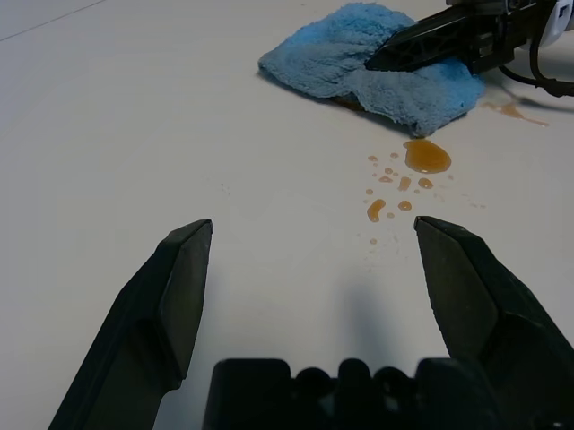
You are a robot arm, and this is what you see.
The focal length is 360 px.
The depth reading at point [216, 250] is nineteen centimetres.
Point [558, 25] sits twenty-six centimetres from the camera.
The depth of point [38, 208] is twenty centimetres.
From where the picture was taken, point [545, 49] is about thirty-five centimetres away.
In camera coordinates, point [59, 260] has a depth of eighteen centimetres.
